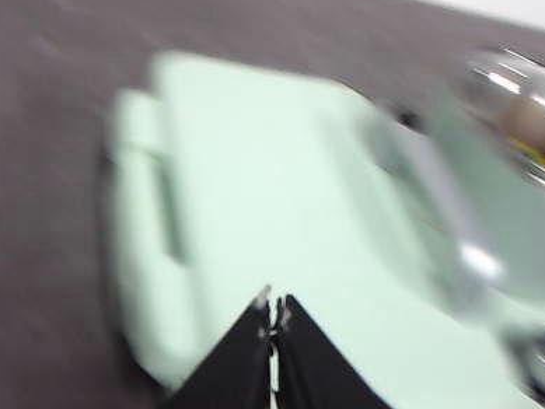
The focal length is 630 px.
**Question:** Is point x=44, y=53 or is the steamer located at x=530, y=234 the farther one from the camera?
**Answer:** Point x=44, y=53.

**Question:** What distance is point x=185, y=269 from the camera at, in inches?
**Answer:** 12.1 in.

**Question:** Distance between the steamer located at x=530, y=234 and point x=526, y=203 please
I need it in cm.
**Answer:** 2.2 cm.

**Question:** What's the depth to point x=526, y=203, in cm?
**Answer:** 37.8 cm.

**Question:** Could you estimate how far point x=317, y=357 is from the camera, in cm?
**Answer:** 9.6 cm.

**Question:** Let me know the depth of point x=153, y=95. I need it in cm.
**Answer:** 39.2 cm.

